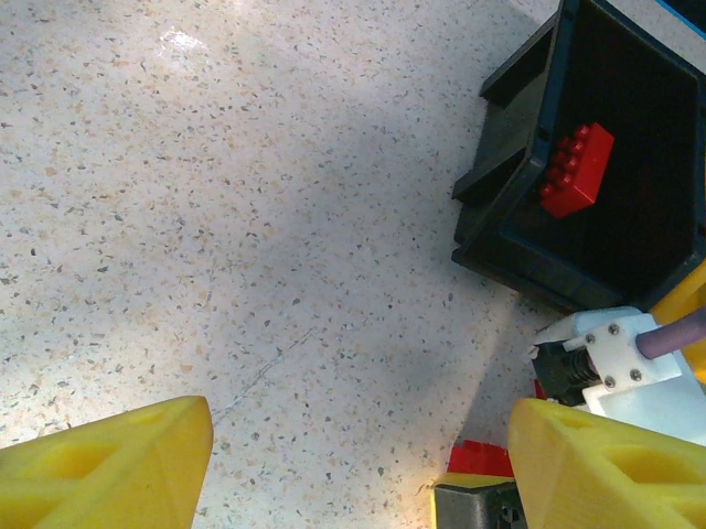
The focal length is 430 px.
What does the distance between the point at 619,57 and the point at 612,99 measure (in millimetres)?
35

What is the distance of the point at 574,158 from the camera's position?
28.8 centimetres

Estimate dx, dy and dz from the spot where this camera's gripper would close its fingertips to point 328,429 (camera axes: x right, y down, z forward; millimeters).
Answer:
(-14, 49, 121)

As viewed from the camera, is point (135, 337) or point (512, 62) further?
point (512, 62)

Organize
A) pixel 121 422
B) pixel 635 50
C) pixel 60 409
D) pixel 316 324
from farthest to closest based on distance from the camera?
pixel 635 50 > pixel 316 324 > pixel 60 409 > pixel 121 422

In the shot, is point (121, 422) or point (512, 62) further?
point (512, 62)

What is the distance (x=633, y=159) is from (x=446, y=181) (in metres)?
0.137

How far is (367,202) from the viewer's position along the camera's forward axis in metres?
0.256

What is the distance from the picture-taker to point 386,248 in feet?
0.829

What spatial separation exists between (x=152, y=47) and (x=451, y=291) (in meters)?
0.218

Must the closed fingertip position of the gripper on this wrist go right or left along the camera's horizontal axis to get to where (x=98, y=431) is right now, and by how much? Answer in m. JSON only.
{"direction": "left", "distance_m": 0.045}

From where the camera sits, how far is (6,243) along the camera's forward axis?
18.5 cm

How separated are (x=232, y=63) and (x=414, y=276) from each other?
0.163 meters

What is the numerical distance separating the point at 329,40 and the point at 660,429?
0.268 meters

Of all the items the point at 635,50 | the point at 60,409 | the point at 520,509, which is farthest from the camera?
the point at 635,50

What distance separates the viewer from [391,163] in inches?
10.59

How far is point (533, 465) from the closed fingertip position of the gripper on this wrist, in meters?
0.035

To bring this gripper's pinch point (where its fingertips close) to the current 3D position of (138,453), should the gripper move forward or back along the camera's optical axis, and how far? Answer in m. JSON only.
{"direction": "back", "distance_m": 0.027}

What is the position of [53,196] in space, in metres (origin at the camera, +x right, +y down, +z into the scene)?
(-0.138, -0.031, 0.196)

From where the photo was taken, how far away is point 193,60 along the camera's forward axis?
0.783ft

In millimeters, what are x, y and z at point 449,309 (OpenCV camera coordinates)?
(58, 27, 258)

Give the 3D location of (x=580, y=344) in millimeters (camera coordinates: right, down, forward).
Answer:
(80, 28, 149)

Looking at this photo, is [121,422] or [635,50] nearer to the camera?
[121,422]

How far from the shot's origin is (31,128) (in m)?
0.200

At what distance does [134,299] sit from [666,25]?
0.553 meters

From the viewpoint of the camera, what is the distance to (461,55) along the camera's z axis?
0.317m

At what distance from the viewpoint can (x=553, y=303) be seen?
0.833 ft
